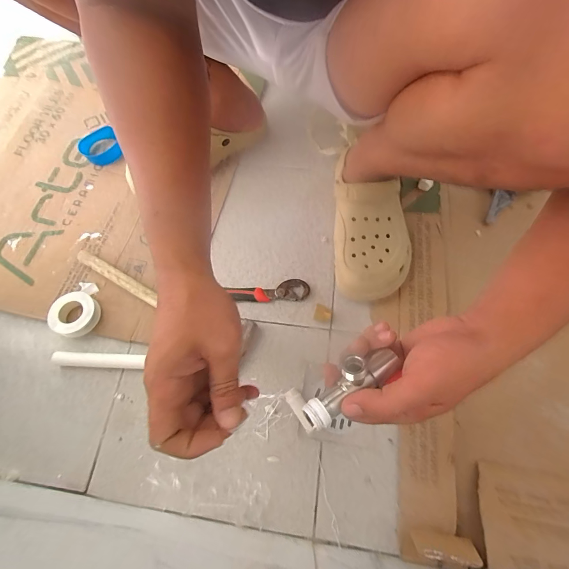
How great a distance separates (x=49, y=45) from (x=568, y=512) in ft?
3.942

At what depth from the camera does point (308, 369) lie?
0.458m

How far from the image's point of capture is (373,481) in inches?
15.75

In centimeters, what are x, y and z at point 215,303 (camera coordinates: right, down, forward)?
(-5.3, 1.5, 23.9)

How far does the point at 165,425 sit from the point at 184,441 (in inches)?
0.75

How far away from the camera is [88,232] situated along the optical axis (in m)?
0.543

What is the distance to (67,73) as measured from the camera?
2.127 ft

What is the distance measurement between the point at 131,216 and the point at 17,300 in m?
0.215

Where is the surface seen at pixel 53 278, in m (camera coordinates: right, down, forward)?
(-0.375, -0.010, 0.508)

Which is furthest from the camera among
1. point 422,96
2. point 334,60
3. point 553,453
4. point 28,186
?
point 28,186

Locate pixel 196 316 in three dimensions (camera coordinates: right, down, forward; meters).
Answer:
(-0.064, 0.023, 0.226)

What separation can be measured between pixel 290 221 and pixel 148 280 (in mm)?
260

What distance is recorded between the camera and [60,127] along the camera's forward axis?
619 mm

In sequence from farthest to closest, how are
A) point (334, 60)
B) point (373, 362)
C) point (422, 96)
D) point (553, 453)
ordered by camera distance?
point (553, 453) → point (334, 60) → point (373, 362) → point (422, 96)

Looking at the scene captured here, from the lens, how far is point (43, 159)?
23.30 inches

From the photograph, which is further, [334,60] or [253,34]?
[253,34]

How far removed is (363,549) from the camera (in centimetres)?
37.4

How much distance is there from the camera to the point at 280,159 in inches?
24.02

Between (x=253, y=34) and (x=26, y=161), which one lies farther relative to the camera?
(x=26, y=161)

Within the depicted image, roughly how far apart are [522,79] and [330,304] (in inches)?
14.35

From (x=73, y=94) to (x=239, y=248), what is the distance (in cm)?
49.8

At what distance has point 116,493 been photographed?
40.3 cm

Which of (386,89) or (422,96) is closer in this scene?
(422,96)
